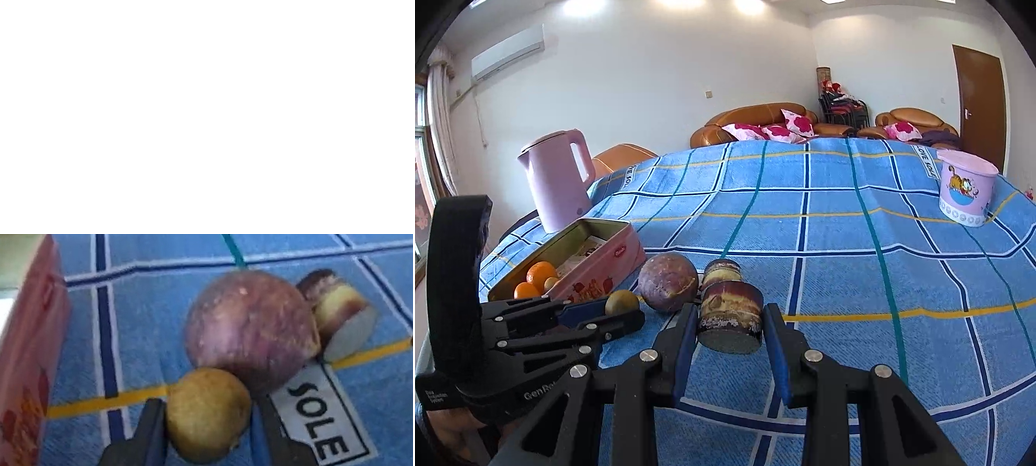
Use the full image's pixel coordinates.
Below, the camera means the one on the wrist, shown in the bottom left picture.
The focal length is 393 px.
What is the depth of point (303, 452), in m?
0.091
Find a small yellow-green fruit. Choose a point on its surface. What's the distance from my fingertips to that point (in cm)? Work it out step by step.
Where the fingertips would meet: at (207, 414), depth ≈ 13.1 cm
Small yellow-green fruit: at (208, 415), depth ≈ 10.5 cm
Ahead = object depth − fingertip depth = 10.5 − 13.1 = -2.6 cm
Right of the fingertips ≈ 0.0 cm
Down from the fingertips ≈ -0.6 cm
Straight-line distance = √(ahead² + right² + down²) = √((-2.6)² + 0.0² + (-0.6)²) = 2.7 cm
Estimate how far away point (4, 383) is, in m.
0.106
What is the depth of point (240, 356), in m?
0.130
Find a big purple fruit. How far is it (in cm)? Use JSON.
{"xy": [250, 329], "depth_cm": 12.9}
